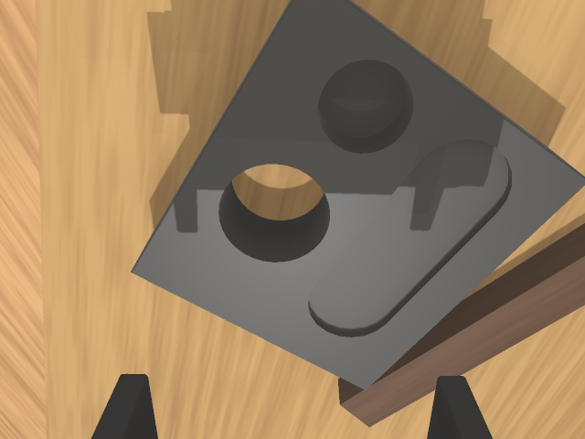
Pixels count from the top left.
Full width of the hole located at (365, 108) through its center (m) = 0.028
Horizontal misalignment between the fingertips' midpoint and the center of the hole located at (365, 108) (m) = 0.063
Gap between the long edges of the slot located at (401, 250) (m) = 0.032
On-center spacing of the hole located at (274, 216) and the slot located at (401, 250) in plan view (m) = 0.045
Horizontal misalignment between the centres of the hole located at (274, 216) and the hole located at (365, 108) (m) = 0.045
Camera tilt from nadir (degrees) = 29
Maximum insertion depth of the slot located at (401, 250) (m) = 0.003
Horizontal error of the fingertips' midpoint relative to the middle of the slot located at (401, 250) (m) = 0.037
